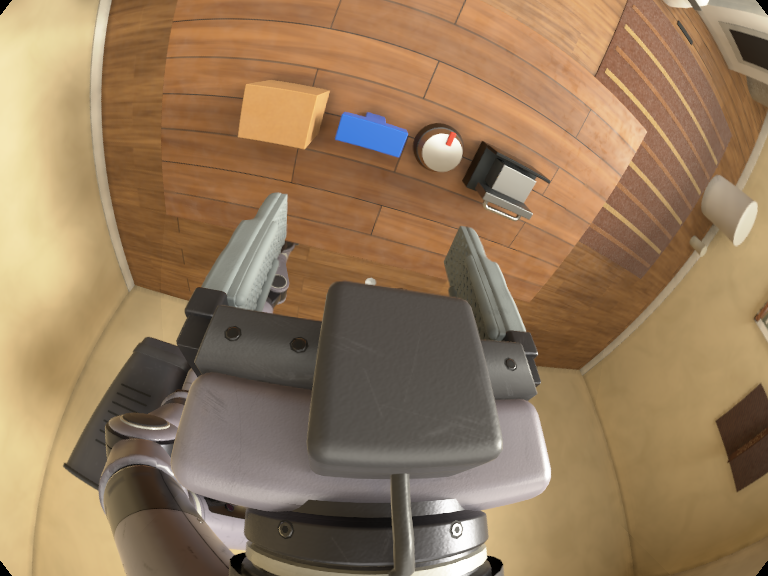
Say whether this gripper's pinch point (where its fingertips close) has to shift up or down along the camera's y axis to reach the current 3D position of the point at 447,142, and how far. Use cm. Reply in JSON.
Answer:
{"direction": "up", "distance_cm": 25.1}

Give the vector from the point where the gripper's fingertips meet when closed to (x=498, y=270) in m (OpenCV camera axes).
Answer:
(0.062, 0.024, -0.026)

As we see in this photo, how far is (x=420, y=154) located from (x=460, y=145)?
85mm

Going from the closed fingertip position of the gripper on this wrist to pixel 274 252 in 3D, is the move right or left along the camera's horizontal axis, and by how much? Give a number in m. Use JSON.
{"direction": "left", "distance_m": 0.047}

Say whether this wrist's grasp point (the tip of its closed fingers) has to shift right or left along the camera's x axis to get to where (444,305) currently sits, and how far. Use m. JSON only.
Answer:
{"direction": "right", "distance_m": 0.019}

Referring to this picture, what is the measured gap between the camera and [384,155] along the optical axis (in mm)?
573

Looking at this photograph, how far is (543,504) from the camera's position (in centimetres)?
155.6

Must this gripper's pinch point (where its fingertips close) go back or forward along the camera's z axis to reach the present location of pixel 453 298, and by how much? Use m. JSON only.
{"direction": "back", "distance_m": 0.095}

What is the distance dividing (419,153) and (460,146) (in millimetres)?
86

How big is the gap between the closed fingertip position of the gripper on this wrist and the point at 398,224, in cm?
55.8

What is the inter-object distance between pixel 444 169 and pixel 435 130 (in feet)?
0.280

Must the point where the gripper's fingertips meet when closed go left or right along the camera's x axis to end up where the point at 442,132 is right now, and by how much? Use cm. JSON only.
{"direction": "right", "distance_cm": 12.3}

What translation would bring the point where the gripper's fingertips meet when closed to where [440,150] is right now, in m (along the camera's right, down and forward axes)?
(0.120, -0.243, 0.362)

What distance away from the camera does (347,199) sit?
0.645 metres

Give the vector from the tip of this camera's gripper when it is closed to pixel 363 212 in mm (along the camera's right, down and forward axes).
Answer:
(-43, -150, 516)

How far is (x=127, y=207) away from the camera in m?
1.305

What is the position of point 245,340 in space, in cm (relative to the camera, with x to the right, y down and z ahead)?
(-3.5, 1.3, 6.4)

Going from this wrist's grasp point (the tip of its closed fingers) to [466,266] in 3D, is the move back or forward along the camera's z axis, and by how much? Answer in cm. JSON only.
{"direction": "back", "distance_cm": 2.3}

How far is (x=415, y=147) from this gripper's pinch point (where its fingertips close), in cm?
47.5

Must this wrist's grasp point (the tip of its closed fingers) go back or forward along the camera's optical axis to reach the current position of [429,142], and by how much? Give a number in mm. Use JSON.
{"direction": "forward", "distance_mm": 353}
